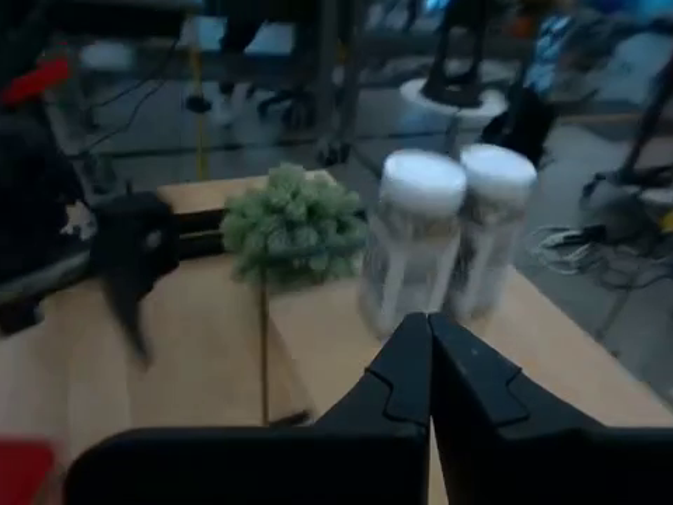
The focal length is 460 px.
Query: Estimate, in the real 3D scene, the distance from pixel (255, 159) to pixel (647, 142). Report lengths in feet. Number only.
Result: 7.3
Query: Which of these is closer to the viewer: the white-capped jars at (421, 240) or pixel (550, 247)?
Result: white-capped jars at (421, 240)
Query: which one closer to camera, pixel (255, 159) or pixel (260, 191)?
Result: pixel (260, 191)
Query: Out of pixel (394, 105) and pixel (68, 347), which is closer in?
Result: pixel (68, 347)
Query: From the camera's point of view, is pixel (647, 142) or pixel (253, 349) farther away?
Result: pixel (647, 142)
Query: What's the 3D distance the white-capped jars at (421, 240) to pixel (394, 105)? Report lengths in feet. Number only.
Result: 10.1
